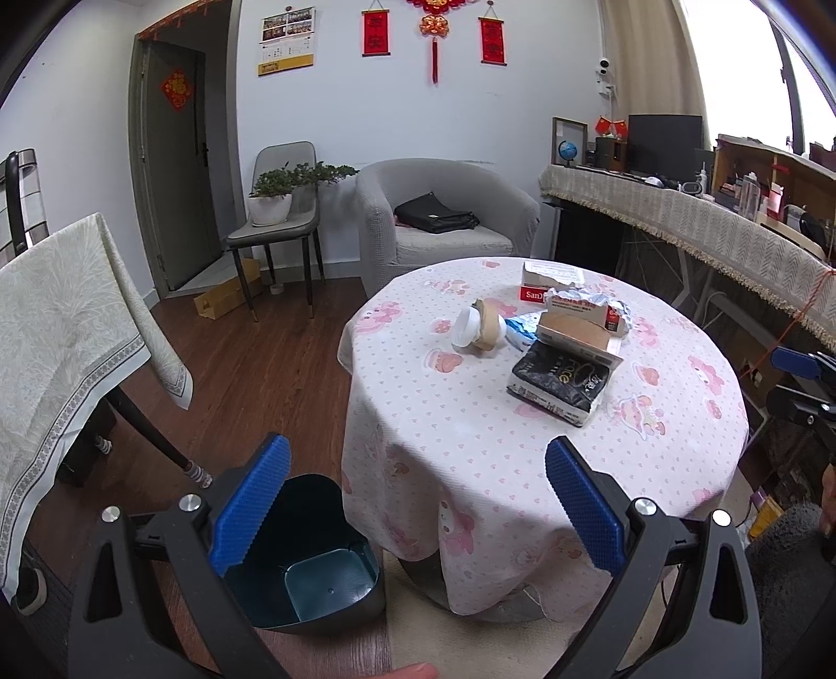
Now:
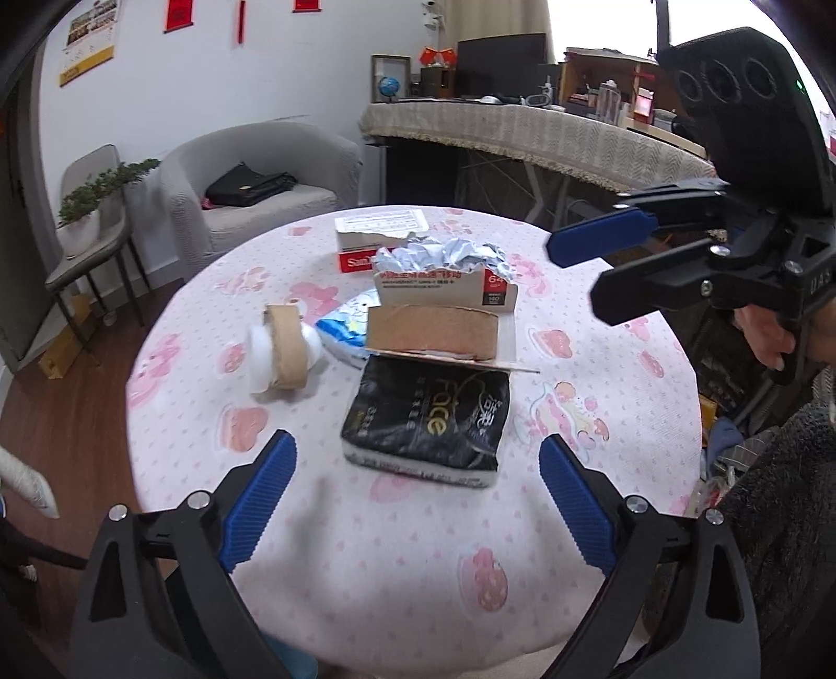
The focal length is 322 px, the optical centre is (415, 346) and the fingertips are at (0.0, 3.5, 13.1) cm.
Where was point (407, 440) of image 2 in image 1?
[546, 380]
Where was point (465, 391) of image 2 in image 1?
[583, 369]
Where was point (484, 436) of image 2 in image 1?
[587, 393]
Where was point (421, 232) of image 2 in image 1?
[579, 284]
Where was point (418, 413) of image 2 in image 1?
[555, 371]
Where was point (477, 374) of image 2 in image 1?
[591, 363]
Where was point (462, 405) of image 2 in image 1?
[579, 375]
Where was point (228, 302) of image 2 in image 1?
[438, 295]
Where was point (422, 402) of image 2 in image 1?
[559, 367]
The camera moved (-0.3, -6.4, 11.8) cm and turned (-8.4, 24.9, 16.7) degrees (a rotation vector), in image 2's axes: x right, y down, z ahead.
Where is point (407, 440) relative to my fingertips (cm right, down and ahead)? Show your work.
Match in image 1: (546, 380)
Lens distortion: small
With the camera's turn undone = (546, 380) rotated by (8.4, -24.9, -16.7) degrees = (398, 315)
Disparity in y = 315 − 440 = -125 px
Pixels from centre = 315 − 346 = -31 px
Depth = (focal length × move down − pixels from centre × move ahead) / disparity = (322 × (-6.4) − (-31) × 11.8) / (-125) = (-2060.8 − (-365.8)) / (-125) = -1695 / (-125) = 13.6 cm
Right of the camera = (x − centre x) × depth / focal length = (407 − 415) × 13.6 / 322 = -0.3 cm
Down from the camera = (y − centre y) × depth / focal length = (440 − 346) × 13.6 / 322 = 4.0 cm
From the fingertips = (right, down, depth) − fingertips = (-0.3, 4.0, 13.6) − (0.0, 3.5, 13.1) = (-0.3, 0.5, 0.5) cm
If I closed now, would that point be between the fingertips? yes
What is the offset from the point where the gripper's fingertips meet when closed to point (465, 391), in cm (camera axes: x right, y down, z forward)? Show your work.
Match in image 1: (583, 369)
Lens distortion: large, but it mostly cancels out here
With the camera's turn undone = (583, 369) rotated by (8.4, -24.9, -16.7) degrees = (425, 297)
Disparity in y = 297 − 391 = -94 px
Pixels from centre = 297 − 346 = -49 px
Depth = (focal length × move down − pixels from centre × move ahead) / disparity = (322 × (-6.4) − (-49) × 11.8) / (-94) = (-2060.8 − (-578.2)) / (-94) = -1482.6 / (-94) = 15.8 cm
Right of the camera = (x − centre x) × depth / focal length = (465 − 415) × 15.8 / 322 = 2.5 cm
Down from the camera = (y − centre y) × depth / focal length = (391 − 346) × 15.8 / 322 = 2.2 cm
From the fingertips = (right, down, depth) − fingertips = (2.5, 2.2, 15.8) − (0.0, 3.5, 13.1) = (2.5, -1.3, 2.7) cm
If I closed now, would that point be between the fingertips? no
